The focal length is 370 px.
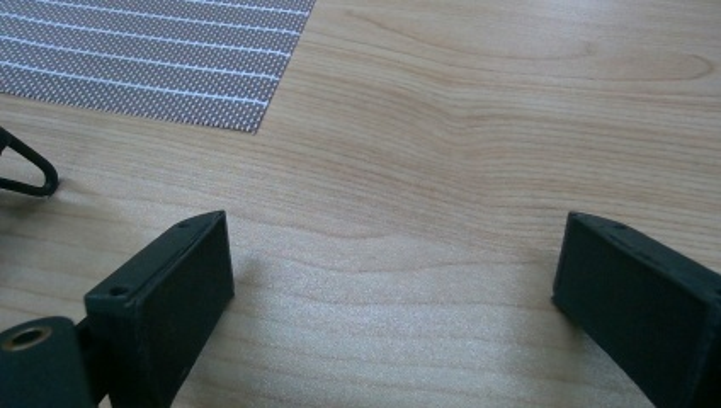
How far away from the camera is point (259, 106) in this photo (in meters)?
0.130

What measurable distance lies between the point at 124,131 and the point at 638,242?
5.85 inches

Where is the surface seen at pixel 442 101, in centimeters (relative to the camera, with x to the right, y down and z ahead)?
(3.0, -3.6, 13.1)

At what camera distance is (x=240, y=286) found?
102mm

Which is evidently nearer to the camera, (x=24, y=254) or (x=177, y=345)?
(x=177, y=345)

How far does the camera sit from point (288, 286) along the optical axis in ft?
0.333

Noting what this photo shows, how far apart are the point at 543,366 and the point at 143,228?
117 millimetres

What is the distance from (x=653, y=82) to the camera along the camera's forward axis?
13.5 cm

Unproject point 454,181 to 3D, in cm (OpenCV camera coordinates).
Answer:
(3.0, -0.7, 11.6)

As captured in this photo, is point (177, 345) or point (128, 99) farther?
point (128, 99)

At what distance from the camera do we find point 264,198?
0.114 m

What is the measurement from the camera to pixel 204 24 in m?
0.150

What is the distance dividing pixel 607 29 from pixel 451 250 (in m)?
0.119

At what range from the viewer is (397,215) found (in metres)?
0.111

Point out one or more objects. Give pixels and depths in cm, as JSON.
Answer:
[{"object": "basket", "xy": [28, 170], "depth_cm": 11.9}]

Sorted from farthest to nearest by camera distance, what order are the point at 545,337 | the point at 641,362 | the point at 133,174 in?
the point at 133,174 > the point at 545,337 > the point at 641,362

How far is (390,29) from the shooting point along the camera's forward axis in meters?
0.148

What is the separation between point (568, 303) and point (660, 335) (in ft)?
0.090
